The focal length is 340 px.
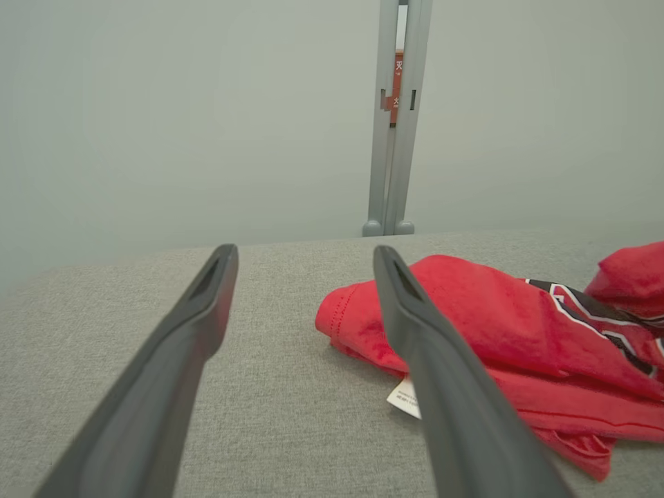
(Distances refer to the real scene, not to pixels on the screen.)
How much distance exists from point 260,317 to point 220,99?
0.457 m

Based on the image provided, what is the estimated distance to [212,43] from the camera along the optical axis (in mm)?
531

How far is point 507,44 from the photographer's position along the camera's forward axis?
589mm

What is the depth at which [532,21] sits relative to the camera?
0.575 m

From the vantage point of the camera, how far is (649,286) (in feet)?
0.711

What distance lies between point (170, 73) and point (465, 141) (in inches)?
21.83

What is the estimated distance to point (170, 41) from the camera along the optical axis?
1.699ft

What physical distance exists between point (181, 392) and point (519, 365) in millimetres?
220

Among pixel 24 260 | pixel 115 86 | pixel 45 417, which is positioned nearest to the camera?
pixel 45 417

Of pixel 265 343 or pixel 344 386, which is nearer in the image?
pixel 344 386

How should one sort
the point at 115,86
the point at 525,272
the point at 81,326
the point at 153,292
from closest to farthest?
the point at 81,326, the point at 153,292, the point at 525,272, the point at 115,86

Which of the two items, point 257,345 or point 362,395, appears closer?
point 362,395

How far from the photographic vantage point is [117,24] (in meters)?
0.493

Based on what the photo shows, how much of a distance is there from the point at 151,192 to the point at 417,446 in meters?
0.644

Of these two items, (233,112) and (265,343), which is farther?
(233,112)

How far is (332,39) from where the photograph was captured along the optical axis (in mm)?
557

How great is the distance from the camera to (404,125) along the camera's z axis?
642 millimetres

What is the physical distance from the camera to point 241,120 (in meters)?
0.600

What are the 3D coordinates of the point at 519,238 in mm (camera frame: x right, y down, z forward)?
(220, -14, 423)

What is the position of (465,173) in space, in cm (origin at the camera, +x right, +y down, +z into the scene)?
(26.5, -15.3, 70.3)

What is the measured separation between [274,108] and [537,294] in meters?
0.518

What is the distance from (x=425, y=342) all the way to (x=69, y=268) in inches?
17.34

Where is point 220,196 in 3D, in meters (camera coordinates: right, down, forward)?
(-0.226, -0.109, 0.667)
